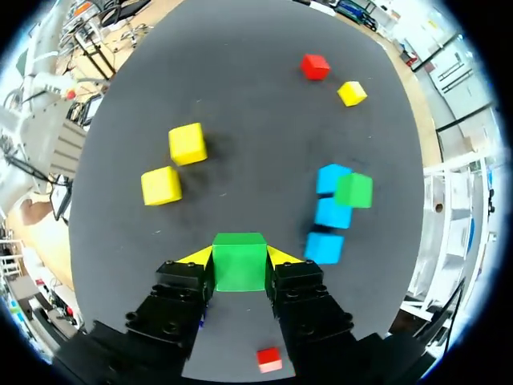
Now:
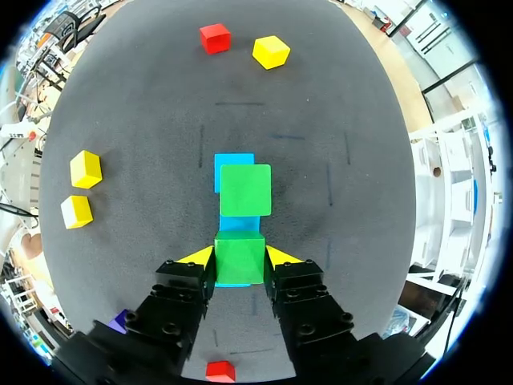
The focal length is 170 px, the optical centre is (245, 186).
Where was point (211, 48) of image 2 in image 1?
[311, 76]
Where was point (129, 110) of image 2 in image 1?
[237, 103]
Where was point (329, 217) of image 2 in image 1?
[373, 222]
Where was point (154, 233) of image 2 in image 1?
[257, 219]
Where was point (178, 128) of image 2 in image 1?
[288, 135]
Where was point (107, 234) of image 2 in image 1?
[195, 216]
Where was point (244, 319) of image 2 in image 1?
hidden
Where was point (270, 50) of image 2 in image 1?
[354, 93]
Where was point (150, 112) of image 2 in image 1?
[261, 113]
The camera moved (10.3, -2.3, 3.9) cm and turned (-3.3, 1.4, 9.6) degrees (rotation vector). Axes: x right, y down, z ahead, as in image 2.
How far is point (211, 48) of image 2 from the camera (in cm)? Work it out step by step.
Match in image 1: (311, 76)
Lens distortion: too large to triangulate
Depth: about 15.4 cm
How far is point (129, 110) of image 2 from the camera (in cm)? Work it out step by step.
Match in image 1: (237, 103)
Lens distortion: too large to triangulate
Depth: about 15.0 cm
